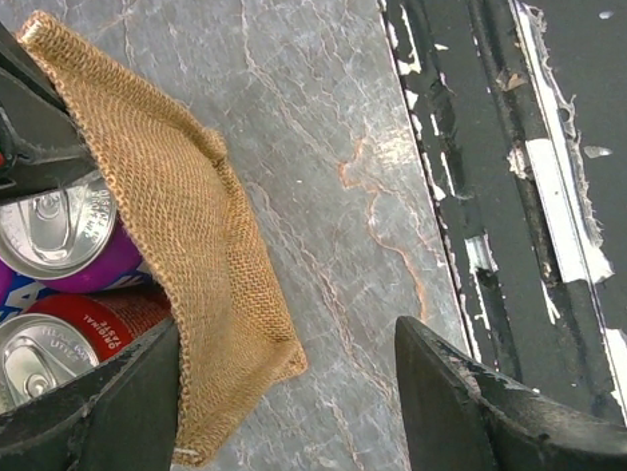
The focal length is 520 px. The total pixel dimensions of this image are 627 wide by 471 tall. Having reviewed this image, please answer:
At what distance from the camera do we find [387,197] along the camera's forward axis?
0.886 feet

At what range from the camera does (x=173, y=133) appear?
0.204 metres

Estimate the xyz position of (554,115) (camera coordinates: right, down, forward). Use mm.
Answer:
(115, -57, 254)

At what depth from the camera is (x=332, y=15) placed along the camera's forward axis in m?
0.279

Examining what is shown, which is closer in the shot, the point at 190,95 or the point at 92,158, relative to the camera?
the point at 92,158

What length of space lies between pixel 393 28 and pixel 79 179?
0.183 metres

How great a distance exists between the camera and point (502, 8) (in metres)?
0.261

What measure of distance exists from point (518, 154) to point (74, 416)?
0.772ft

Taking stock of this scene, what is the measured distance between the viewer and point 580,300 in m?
0.249

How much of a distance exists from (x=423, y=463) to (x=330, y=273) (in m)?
0.163

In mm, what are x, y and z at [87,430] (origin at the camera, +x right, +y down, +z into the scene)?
(-34, 29, 75)

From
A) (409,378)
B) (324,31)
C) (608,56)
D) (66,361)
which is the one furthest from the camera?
(324,31)

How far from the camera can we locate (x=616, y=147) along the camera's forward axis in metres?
0.247

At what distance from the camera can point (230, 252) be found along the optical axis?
0.842 ft

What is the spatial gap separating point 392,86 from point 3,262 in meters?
0.196

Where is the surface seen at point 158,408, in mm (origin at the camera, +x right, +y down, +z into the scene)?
(-34, 38, 112)

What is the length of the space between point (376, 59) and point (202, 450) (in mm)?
209

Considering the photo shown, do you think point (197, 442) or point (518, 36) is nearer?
point (197, 442)

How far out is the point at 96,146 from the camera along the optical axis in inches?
5.56

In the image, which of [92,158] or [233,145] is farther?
[233,145]

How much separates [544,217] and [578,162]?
0.029 metres

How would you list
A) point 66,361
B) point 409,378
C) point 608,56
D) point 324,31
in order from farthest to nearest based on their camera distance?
point 324,31
point 608,56
point 66,361
point 409,378

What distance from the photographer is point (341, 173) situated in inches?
10.83
